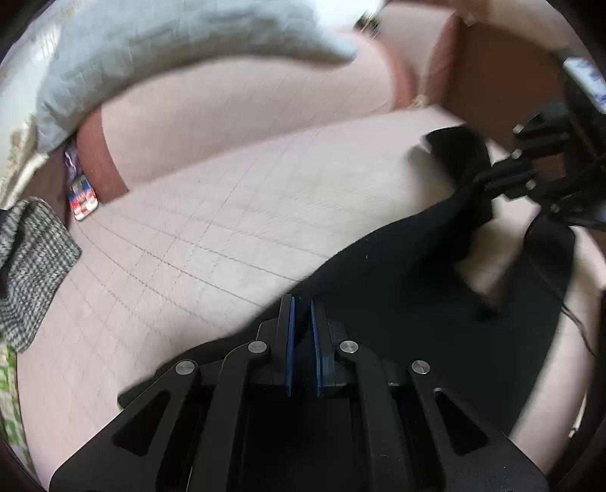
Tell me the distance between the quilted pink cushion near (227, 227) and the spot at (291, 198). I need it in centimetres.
8.2 centimetres

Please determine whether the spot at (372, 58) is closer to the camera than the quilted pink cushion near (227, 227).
no

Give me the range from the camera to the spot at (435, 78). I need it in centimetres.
43.7 centimetres

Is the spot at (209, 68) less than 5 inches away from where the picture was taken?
no

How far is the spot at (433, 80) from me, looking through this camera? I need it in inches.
17.4 inches

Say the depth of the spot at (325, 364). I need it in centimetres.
7.1 centimetres

